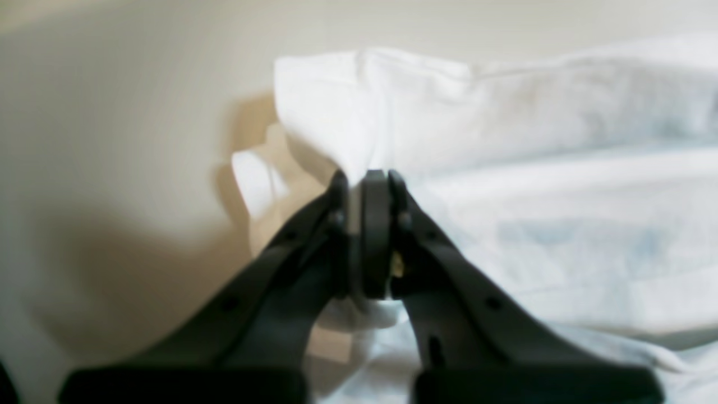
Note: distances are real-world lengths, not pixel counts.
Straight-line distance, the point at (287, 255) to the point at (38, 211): 262 mm.
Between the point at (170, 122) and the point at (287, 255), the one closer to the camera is the point at (287, 255).
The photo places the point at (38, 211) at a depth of 219 mm.
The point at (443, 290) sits 73 mm from the camera.
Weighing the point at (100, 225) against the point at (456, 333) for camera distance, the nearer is the point at (456, 333).
